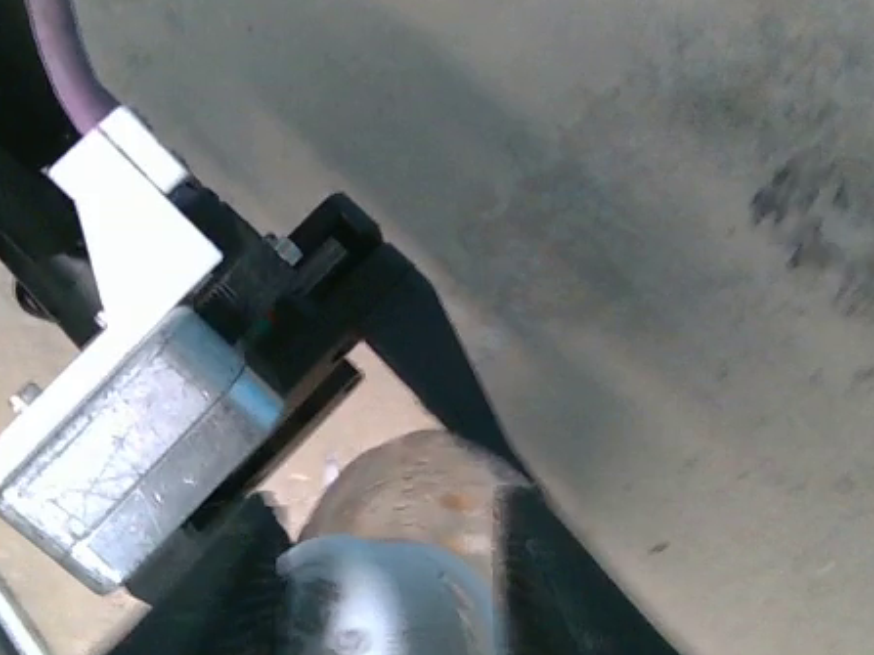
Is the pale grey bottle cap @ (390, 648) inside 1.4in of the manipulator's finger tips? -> yes
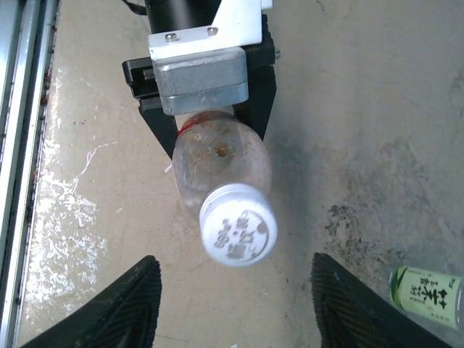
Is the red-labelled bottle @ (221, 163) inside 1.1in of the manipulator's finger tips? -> no
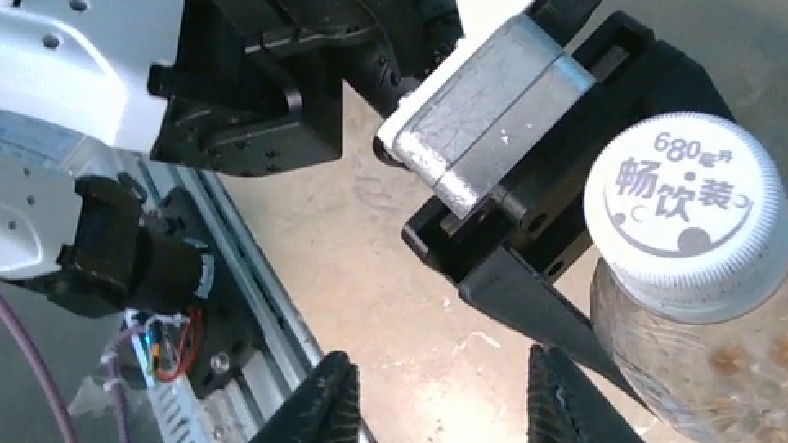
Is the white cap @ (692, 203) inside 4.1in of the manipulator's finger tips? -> yes
